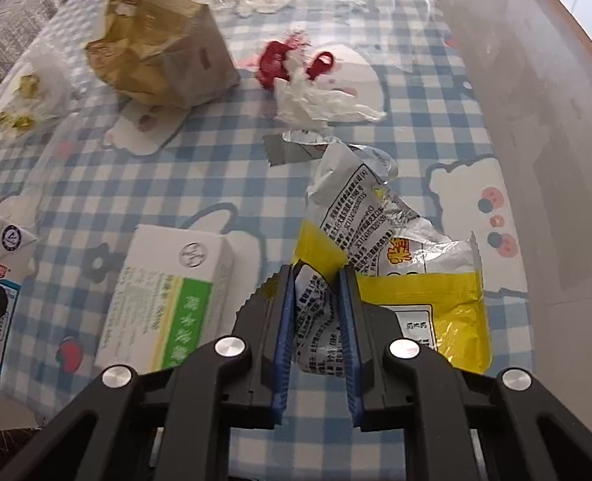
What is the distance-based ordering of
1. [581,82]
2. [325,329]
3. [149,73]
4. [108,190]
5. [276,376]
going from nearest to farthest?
[276,376], [325,329], [149,73], [108,190], [581,82]

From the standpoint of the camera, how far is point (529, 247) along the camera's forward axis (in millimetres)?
695

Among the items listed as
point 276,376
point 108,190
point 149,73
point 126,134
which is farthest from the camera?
point 126,134

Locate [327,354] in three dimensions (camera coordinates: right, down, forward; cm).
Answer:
(1.0, 3.7, 11.4)

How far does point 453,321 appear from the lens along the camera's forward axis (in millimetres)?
116

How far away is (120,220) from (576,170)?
101.7cm

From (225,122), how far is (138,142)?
7.7cm

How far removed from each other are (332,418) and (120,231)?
0.608 feet

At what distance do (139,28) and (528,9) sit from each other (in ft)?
5.123

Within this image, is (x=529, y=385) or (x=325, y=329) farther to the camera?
(x=325, y=329)

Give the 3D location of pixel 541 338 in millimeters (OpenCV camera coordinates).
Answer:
(487, 219, 604)

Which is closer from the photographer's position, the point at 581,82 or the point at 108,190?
the point at 108,190

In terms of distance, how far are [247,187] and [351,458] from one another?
0.590ft

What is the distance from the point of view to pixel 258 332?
0.087m

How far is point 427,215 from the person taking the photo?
0.219m

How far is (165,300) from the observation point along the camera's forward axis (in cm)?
19.1

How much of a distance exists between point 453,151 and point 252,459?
23.6 centimetres

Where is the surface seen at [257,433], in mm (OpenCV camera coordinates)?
(-22, 105, 179)

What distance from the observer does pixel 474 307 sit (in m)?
0.117

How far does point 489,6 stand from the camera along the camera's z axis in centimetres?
108.9

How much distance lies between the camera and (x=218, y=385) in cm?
6.9

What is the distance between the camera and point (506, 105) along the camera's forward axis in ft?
2.854
